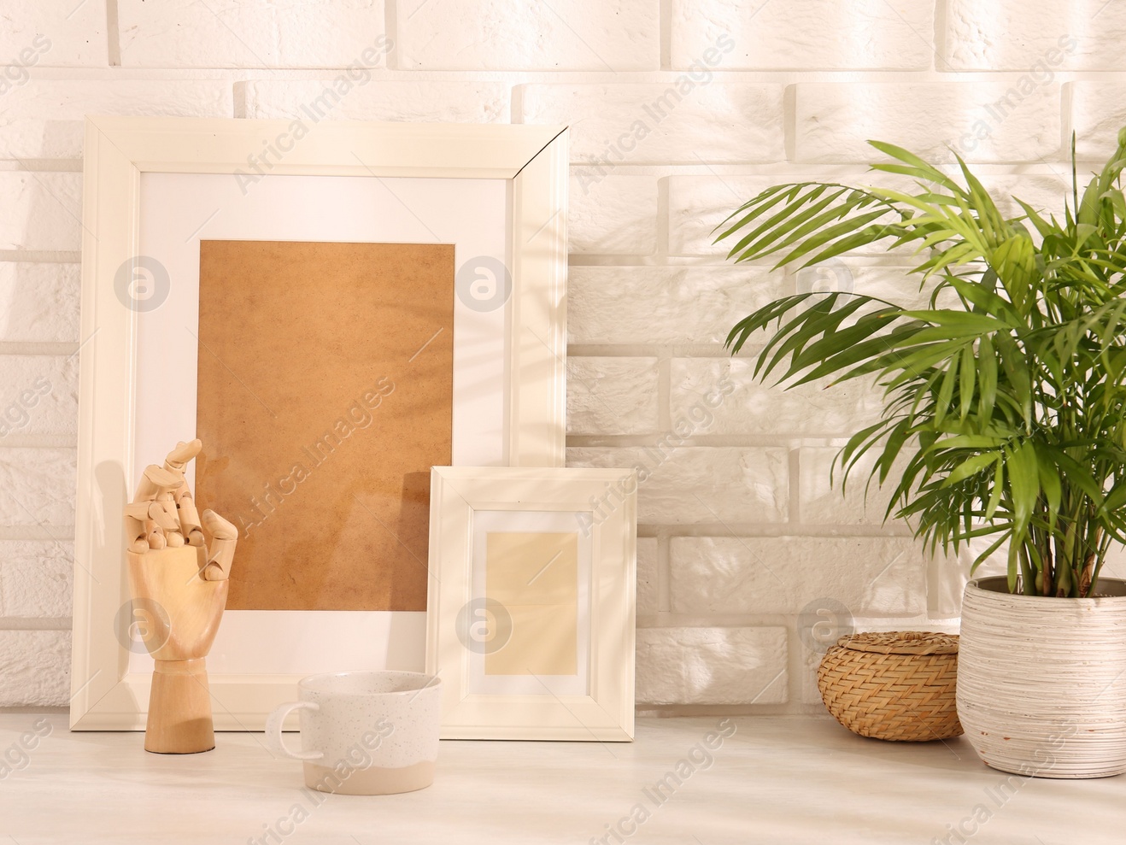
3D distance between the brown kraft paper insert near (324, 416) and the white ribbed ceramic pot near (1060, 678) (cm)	61.1
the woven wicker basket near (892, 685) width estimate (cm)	10.8
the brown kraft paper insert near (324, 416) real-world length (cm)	29.9
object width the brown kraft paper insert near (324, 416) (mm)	206
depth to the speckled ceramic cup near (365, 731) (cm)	102.3
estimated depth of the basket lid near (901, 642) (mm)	1192
